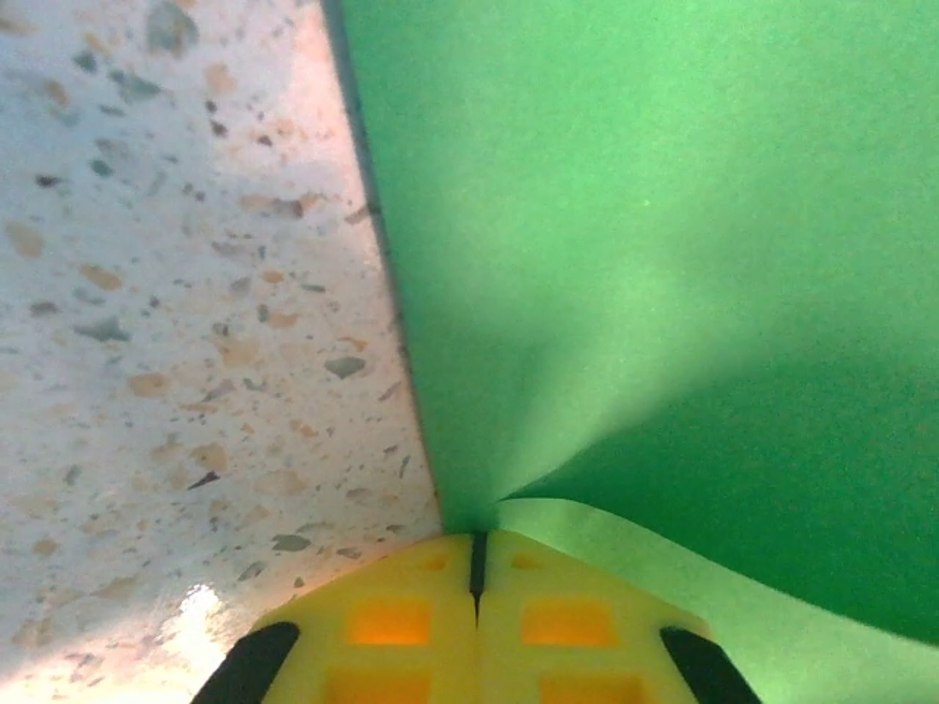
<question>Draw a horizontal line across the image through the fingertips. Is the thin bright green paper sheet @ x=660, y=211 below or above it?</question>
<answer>Above.</answer>
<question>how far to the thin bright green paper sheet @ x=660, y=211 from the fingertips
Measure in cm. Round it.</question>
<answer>About 6 cm.</answer>
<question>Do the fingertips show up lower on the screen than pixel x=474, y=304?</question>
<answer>Yes.</answer>
